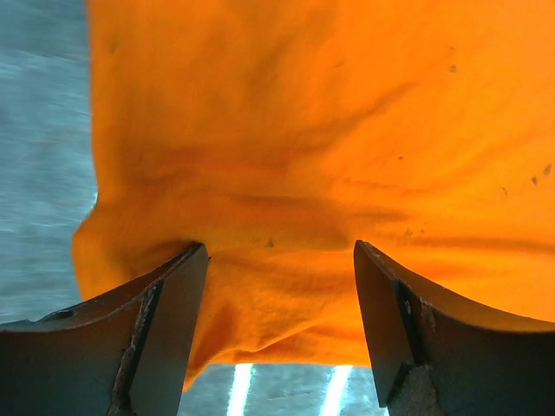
> How far away does point x=408, y=60 sit from the point where this was shot?
Roughly 14.8 cm.
> What is the distance between the camera and point x=459, y=150?
Roughly 16.8 cm.
> How far from the camera would you say point x=323, y=360 is?
Roughly 18.9 cm.
> how much deeper in the frame is point x=4, y=150 than point x=510, y=361
Roughly 7.2 cm.
> Report the point-to-point distance between point x=408, y=60 and point x=459, y=150.
Roughly 5.3 cm.
> depth from camera for point x=88, y=363
Roughly 6.0 cm.
> Point x=258, y=403: less than 11 cm from camera? (yes/no)
No.
> Roughly how far is point x=4, y=150 from point x=510, y=361 in the actual scene?
Roughly 15.8 cm.
